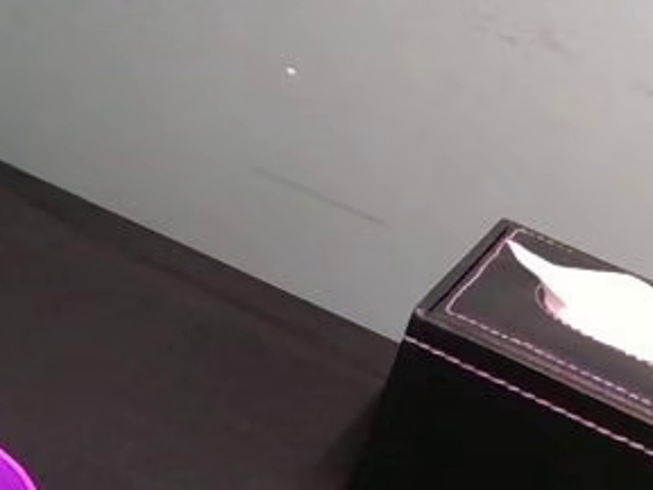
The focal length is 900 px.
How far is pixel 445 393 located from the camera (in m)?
0.296

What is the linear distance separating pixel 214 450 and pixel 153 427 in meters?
0.026

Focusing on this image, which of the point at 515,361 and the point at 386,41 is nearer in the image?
the point at 515,361

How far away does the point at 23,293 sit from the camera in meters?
0.417

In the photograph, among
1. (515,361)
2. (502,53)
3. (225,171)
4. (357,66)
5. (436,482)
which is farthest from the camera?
(225,171)

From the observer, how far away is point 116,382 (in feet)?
1.233

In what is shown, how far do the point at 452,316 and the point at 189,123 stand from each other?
52.8 centimetres

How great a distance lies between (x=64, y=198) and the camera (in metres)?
0.513

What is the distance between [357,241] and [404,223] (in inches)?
1.82

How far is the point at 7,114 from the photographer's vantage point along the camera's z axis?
858 mm

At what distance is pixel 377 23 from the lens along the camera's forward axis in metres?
0.694

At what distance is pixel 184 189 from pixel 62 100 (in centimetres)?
13.8

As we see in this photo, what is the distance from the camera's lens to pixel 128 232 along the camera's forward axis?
0.497 m

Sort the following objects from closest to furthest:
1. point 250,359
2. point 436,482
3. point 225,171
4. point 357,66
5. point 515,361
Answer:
point 515,361 < point 436,482 < point 250,359 < point 357,66 < point 225,171

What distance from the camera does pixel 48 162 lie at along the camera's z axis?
0.854 metres

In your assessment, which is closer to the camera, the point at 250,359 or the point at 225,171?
the point at 250,359

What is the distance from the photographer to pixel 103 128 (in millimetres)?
821

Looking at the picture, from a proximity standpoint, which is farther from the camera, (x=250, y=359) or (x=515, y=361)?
(x=250, y=359)

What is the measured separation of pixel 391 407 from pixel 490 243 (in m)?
0.091

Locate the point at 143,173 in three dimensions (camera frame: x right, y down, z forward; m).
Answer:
(-0.161, -0.062, 0.817)

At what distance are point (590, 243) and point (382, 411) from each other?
0.409 metres

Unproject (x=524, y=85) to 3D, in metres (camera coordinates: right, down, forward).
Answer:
(0.147, -0.117, 0.660)

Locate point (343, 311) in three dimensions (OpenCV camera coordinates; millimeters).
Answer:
(16, 59, 774)
